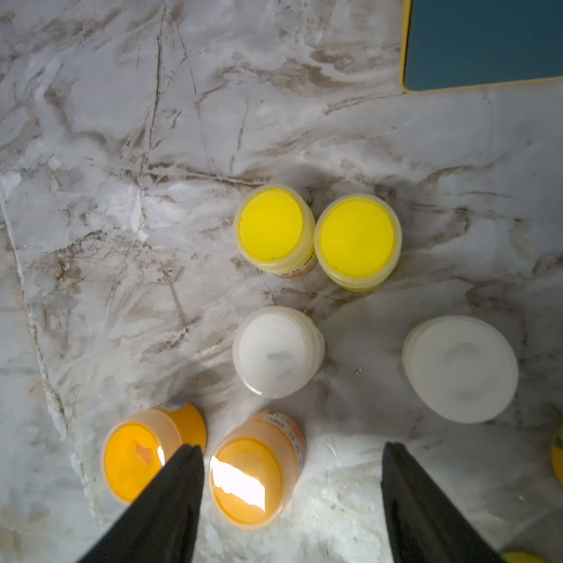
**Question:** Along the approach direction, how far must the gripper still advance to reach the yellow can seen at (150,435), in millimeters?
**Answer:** ~28mm

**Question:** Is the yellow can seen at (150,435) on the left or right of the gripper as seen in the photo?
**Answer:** left

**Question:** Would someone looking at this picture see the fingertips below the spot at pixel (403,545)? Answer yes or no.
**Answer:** no

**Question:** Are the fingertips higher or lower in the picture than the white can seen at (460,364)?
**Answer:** lower

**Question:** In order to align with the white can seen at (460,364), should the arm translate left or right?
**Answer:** right

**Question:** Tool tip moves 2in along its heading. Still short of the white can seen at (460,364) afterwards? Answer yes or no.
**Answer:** no

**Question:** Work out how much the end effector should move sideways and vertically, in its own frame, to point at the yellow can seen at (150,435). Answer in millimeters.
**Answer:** left: 60mm, down: 25mm

